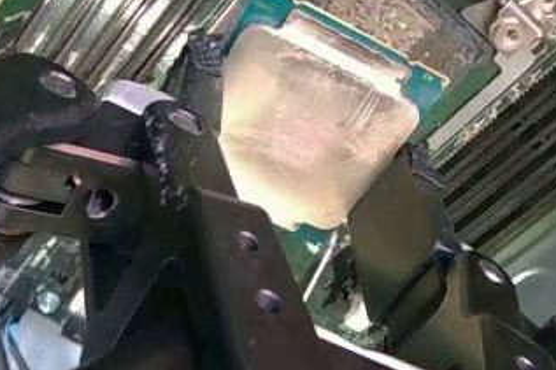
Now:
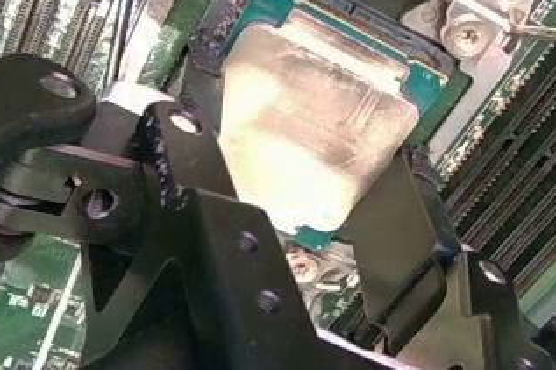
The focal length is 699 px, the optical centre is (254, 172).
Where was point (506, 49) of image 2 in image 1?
[533, 51]
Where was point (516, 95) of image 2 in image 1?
[530, 89]
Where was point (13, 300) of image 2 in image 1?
hidden
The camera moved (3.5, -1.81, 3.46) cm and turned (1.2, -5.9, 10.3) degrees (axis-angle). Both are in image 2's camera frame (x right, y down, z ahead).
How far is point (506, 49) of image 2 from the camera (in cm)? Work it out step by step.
Same point in image 1: (533, 51)
Lens distortion: small
With the camera's turn undone = (533, 51) rotated by (-1.2, 5.9, -10.3) degrees = (592, 4)
Disparity in x = 592 - 506 = 86 px
Pixels from centre = 592 - 254 = 338 px
Depth = (focal length · move right - pixels from centre · move ahead) / disparity = (699 · 3.5 - 338 · 3.46) / 86 = (2446.5 - 1169.48) / 86 = 1277.02 / 86 = 14.8 cm
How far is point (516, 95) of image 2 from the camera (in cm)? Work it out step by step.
Same point in image 1: (530, 89)
Lens distortion: small
With the camera's turn undone = (530, 89) rotated by (-1.2, 5.9, -10.3) degrees = (596, 44)
Disparity in x = 596 - 516 = 80 px
Pixels from centre = 596 - 254 = 342 px
Depth = (focal length · move right - pixels from centre · move ahead) / disparity = (699 · 3.5 - 342 · 3.46) / 80 = (2446.5 - 1183.32) / 80 = 1263.18 / 80 = 15.8 cm
